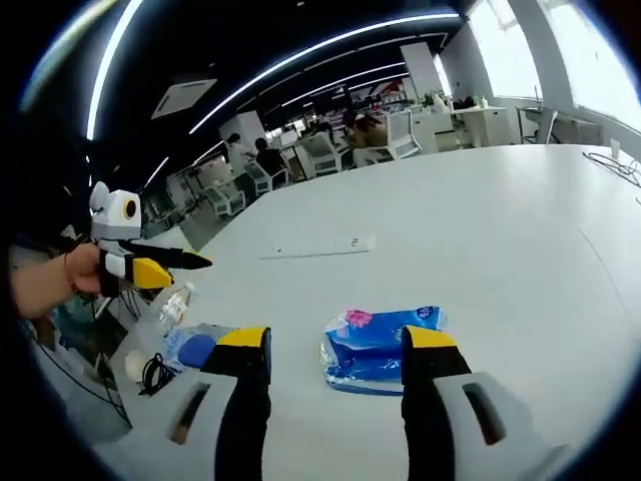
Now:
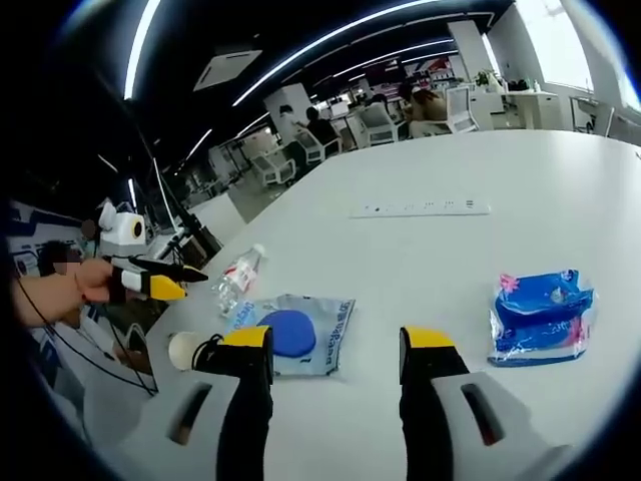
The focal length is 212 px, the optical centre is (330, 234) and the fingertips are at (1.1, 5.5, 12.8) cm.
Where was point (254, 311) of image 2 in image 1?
[183, 335]
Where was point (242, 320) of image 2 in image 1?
[175, 342]
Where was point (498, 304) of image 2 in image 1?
[330, 338]
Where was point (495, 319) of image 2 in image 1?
[324, 350]
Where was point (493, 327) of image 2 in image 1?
[321, 357]
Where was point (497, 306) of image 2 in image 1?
[330, 340]
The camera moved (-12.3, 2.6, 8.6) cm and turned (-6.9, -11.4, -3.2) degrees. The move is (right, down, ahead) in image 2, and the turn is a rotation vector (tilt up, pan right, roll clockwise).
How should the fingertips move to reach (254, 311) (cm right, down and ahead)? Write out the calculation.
Match in image 1: (183, 335)
Lens distortion: too large to triangulate
Depth by eye ≈ 32.6 cm
Right of the camera ≈ -12.8 cm
Down from the camera ≈ 13.0 cm
From the fingertips = (right, down, depth) - fingertips = (-12.8, 13.0, 32.6) - (1.1, 5.5, 12.8) = (-13.9, 7.5, 19.8) cm
If I closed now, would that point be between the fingertips? no
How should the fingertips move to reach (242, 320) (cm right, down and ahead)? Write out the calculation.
Match in image 1: (175, 342)
Lens distortion: too large to triangulate
Depth by eye ≈ 31.1 cm
Right of the camera ≈ -14.6 cm
Down from the camera ≈ 14.3 cm
From the fingertips = (right, down, depth) - fingertips = (-14.6, 14.3, 31.1) - (1.1, 5.5, 12.8) = (-15.7, 8.8, 18.3) cm
If I closed now, would that point be between the fingertips? no
